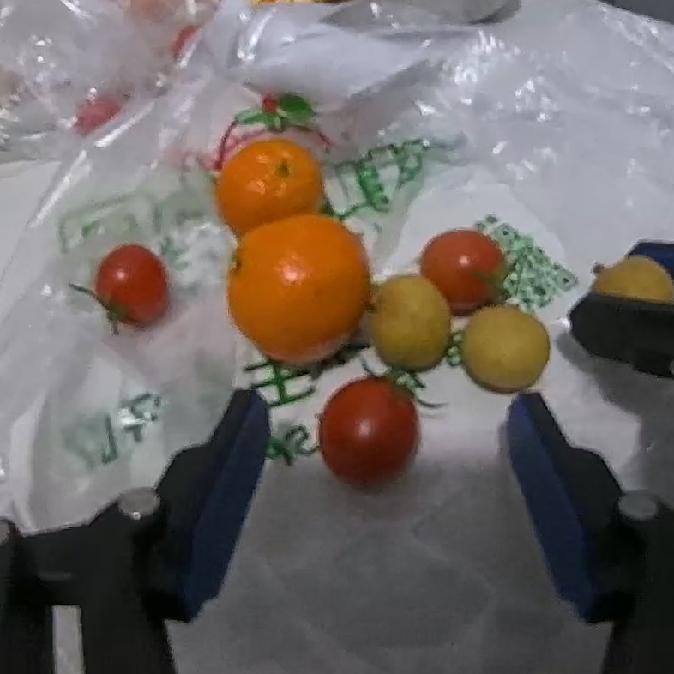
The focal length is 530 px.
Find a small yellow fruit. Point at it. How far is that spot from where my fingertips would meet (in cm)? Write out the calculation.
Where the fingertips would meet: at (383, 409), depth ≈ 13.1 cm
Small yellow fruit: at (504, 346), depth ≈ 14.0 cm
Forward = object depth - fingertip depth = 14.0 - 13.1 = 0.9 cm
Right of the fingertips ≈ 3.3 cm
Down from the fingertips ≈ -1.4 cm
Distance = √(forward² + right² + down²) = √(0.9² + 3.3² + (-1.4)²) = 3.7 cm
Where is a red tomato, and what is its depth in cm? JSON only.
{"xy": [132, 280], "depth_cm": 16.2}
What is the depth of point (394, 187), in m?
0.219
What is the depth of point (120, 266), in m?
0.162
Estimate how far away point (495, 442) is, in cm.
14.1
